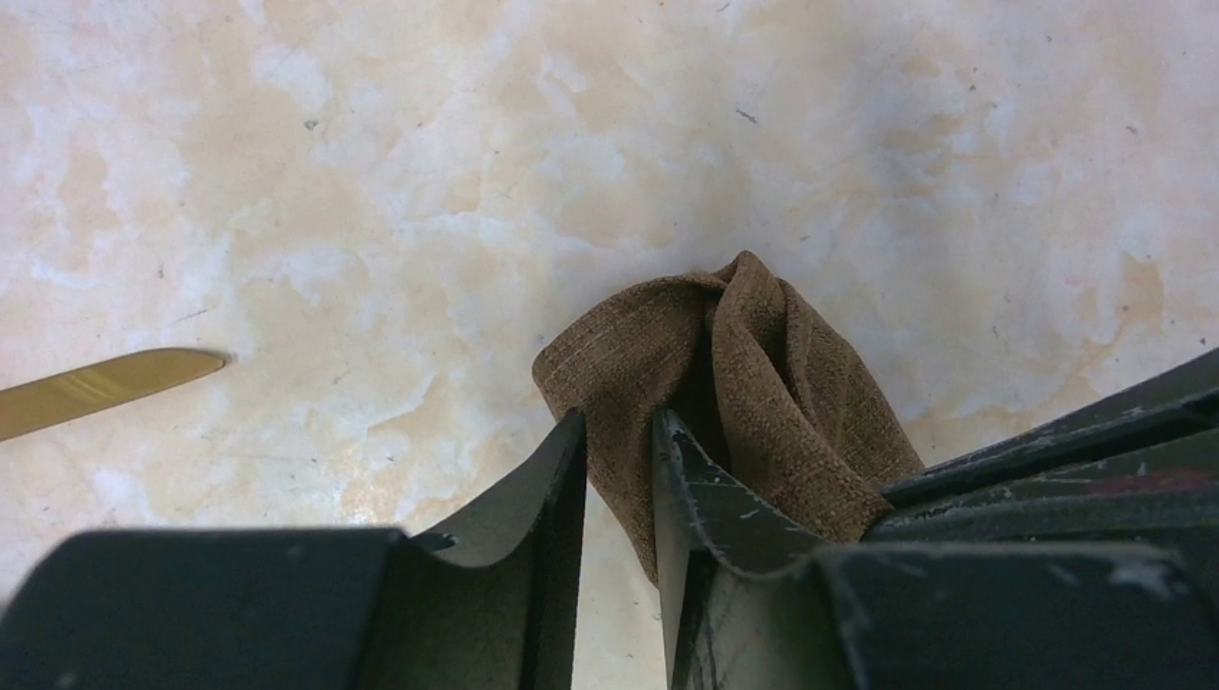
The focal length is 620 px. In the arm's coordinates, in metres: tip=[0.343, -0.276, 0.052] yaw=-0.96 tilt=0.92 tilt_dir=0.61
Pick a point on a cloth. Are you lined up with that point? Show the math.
Cloth: pixel (810, 453)
Spot straight below the gripper: (620, 422)
Gap right in the picture ≈ 0.036 m
Gap up in the picture ≈ -0.003 m
Picture right, in the arm's axes = (cos(yaw), sin(yaw)) = (cos(-0.96), sin(-0.96)) = (0.574, -0.819)
Picture up, in the arm's axes = (-sin(yaw), cos(yaw)) = (0.819, 0.574)
Move = gap right · picture right + gap up · picture up = 0.036 · (0.574, -0.819) + (-0.003) · (0.819, 0.574) = (0.018, -0.031) m
Target = tip + move = (0.343, -0.276) + (0.018, -0.031) = (0.361, -0.307) m
Distance to move = √(0.018² + (-0.031)²) = 0.036 m
Lined up (within 0.02 m)? 0.036 ≥ 0.02, so no
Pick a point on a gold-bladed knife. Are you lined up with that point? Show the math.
Gold-bladed knife: pixel (82, 391)
Spot straight below the gripper: (620, 422)
Gap right in the picture ≈ -0.159 m
Gap up in the picture ≈ 0.006 m
Picture right, in the arm's axes = (cos(yaw), sin(yaw)) = (cos(-0.96), sin(-0.96)) = (0.574, -0.819)
Picture up, in the arm's axes = (-sin(yaw), cos(yaw)) = (0.819, 0.574)
Move = gap right · picture right + gap up · picture up = -0.159 · (0.574, -0.819) + 0.006 · (0.819, 0.574) = (-0.086, 0.134) m
Target = tip + move = (0.343, -0.276) + (-0.086, 0.134) = (0.257, -0.142) m
Distance to move = √((-0.086)² + 0.134²) = 0.159 m
Lined up (within 0.02 m)? 0.159 ≥ 0.02, so no
